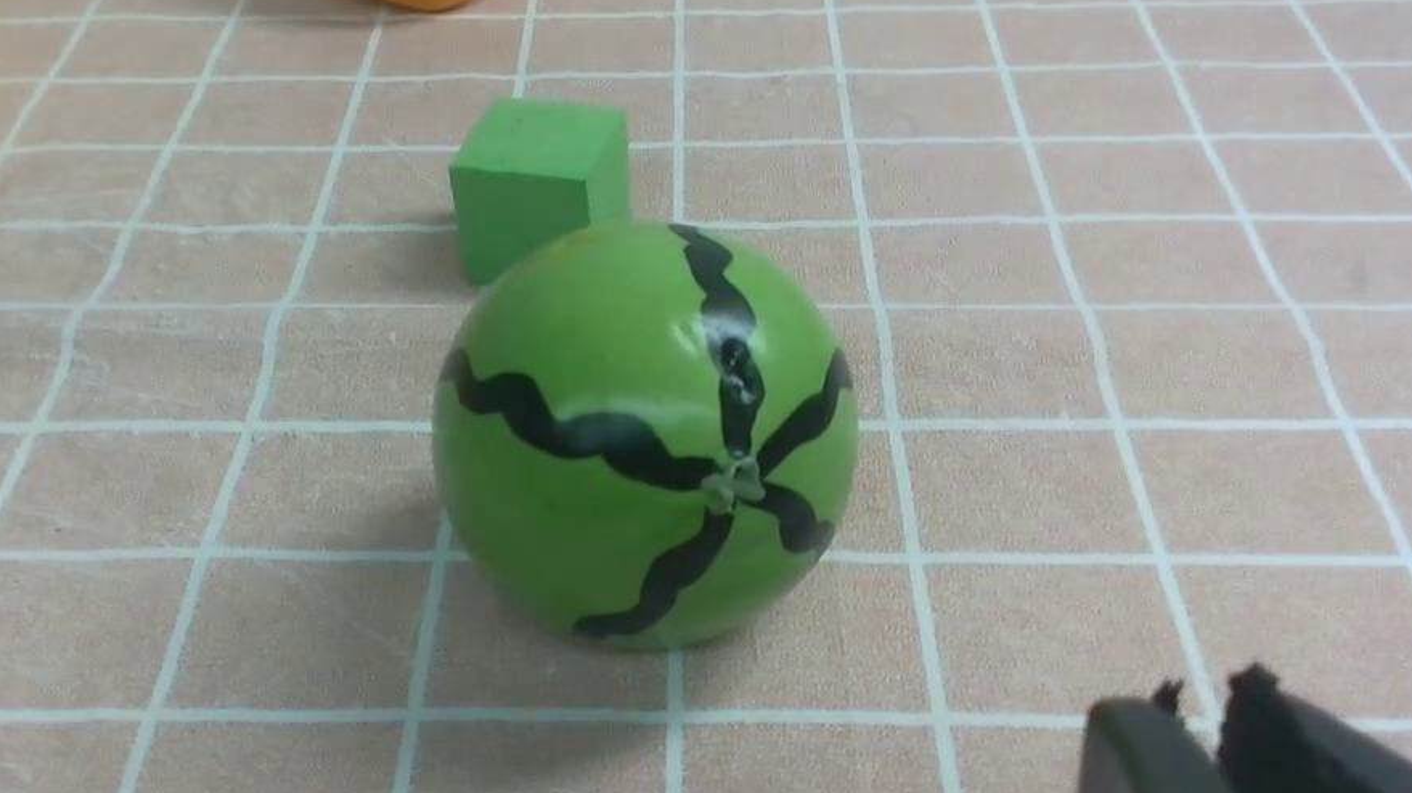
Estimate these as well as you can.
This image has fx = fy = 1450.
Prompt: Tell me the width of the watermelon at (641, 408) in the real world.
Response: 7 centimeters

